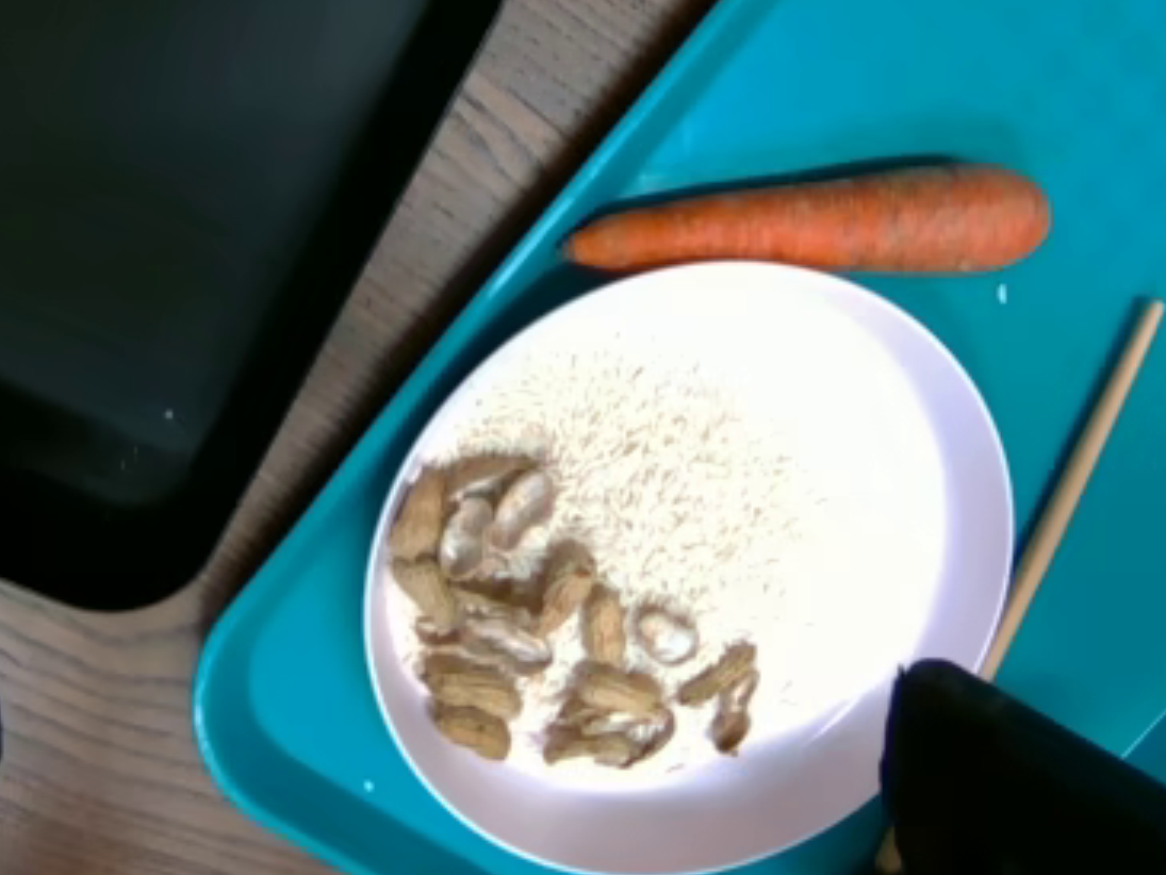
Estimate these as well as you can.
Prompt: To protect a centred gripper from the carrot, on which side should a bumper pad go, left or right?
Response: right

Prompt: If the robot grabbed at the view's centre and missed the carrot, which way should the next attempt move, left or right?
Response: right

